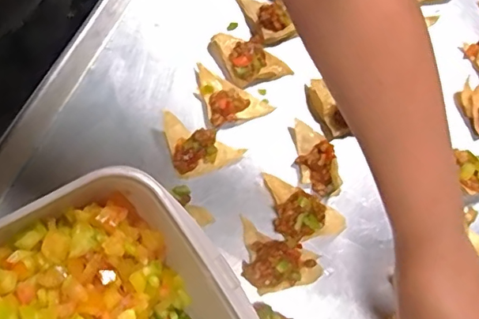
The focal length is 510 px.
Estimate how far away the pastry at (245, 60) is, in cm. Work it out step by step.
Edge pixels: (213, 35), (275, 79)
Real size ≈ 7.5 cm
Apparent size = √((275 - 213)² + (79 - 35)²) = 76 px
Distance = focal length · real size / apparent size = 510 · 7.5 / 76 = 50.3 cm
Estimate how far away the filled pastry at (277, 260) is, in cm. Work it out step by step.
Edge pixels: (243, 235), (322, 273)
Real size ≈ 7.3 cm
Apparent size = √((322 - 243)² + (273 - 235)²) = 88 px
Distance = focal length · real size / apparent size = 510 · 7.3 / 88 = 42.3 cm
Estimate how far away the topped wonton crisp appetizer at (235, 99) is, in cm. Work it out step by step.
Edge pixels: (195, 67), (273, 110)
Real size ≈ 8.4 cm
Apparent size = √((273 - 195)² + (110 - 67)²) = 89 px
Distance = focal length · real size / apparent size = 510 · 8.4 / 89 = 48.1 cm
